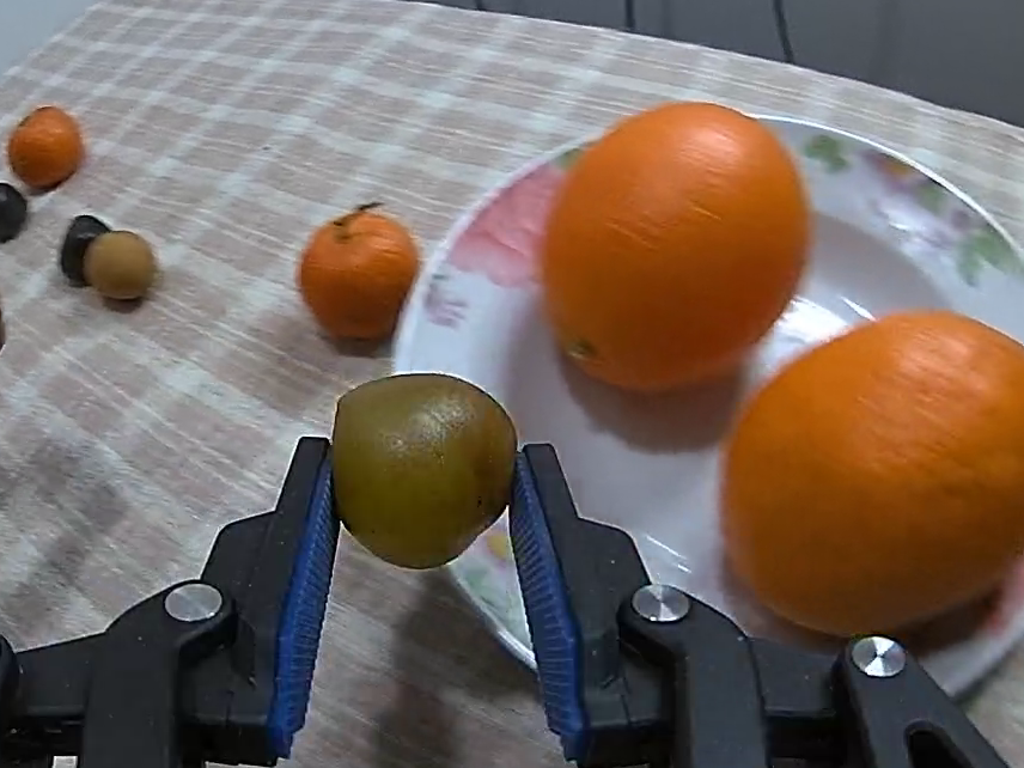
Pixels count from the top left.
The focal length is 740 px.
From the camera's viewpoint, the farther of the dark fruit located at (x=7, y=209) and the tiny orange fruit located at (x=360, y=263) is the dark fruit.
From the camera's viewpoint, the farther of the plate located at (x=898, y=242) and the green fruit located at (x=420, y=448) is the plate.
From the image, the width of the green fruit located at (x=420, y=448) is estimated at 0.028 meters.
